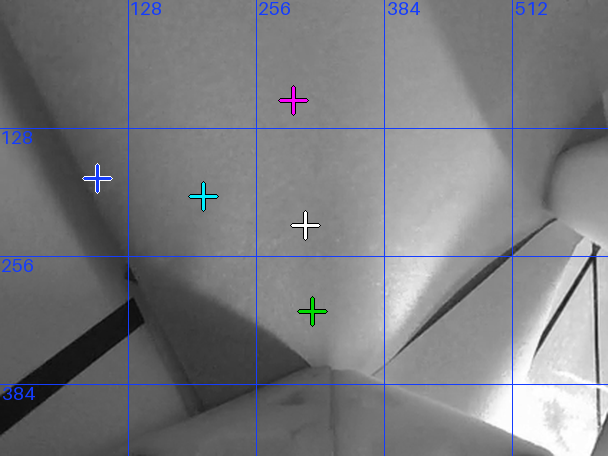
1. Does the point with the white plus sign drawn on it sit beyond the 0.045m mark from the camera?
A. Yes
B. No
A. Yes
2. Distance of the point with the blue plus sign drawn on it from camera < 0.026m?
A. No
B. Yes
A. No
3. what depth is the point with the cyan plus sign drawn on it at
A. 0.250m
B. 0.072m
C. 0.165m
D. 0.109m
B. 0.072m
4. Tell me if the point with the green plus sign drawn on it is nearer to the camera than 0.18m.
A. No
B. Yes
B. Yes
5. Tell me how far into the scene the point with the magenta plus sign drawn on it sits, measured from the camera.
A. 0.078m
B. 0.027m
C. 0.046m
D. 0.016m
A. 0.078m
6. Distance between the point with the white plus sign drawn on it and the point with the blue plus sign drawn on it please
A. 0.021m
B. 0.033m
B. 0.033m
